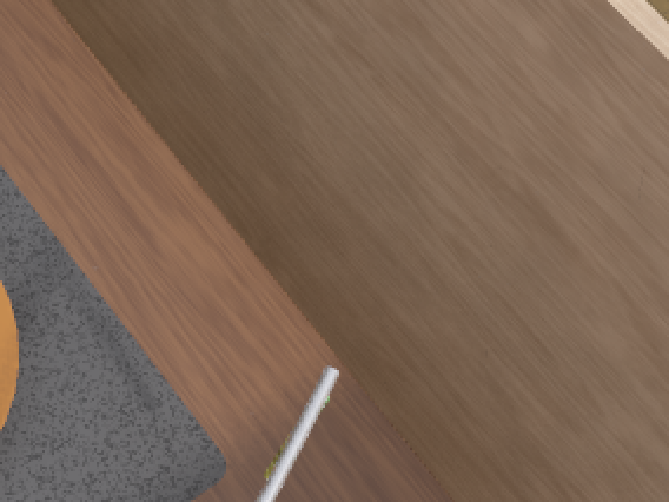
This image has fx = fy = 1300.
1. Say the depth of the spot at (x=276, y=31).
~110.1 cm
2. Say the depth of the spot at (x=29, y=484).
~86.4 cm
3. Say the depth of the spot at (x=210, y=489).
~89.8 cm
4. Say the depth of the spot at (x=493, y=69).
~92.0 cm
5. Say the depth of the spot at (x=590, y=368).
~100.2 cm
